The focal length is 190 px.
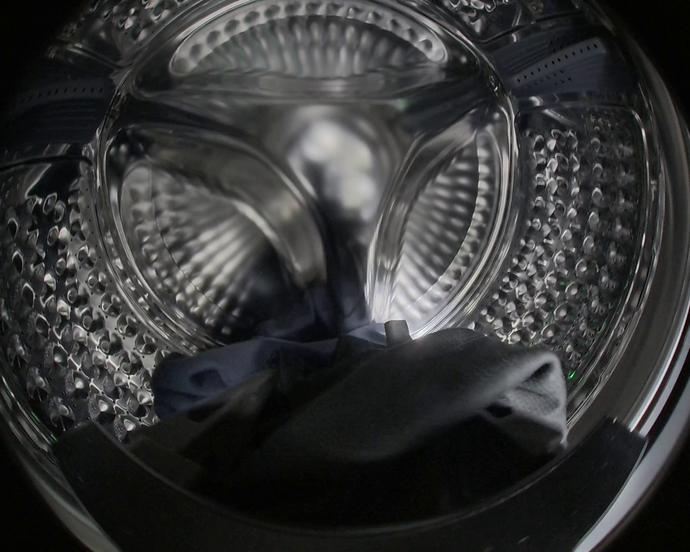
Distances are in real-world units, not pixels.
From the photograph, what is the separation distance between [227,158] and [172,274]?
0.122 m

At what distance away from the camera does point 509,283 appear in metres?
0.212

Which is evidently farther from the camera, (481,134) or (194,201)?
(481,134)

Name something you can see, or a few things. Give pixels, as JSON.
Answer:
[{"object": "clothes", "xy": [403, 403]}, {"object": "drum", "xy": [576, 215]}]

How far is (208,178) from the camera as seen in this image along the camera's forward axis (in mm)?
121

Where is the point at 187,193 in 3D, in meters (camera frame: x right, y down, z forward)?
(-0.137, -0.071, 0.125)

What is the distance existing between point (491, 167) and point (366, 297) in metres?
0.251

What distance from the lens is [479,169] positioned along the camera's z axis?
0.628 ft

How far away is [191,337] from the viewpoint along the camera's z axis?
0.559 ft

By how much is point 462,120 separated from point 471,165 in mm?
66

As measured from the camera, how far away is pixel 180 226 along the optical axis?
129mm

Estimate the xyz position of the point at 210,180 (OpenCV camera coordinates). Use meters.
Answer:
(-0.109, -0.077, 0.122)

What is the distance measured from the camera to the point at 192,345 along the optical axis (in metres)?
0.169

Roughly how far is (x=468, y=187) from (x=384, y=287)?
0.537 feet

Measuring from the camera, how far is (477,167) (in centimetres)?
18.8

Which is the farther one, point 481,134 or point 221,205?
point 481,134

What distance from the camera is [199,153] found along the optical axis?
4.37 inches
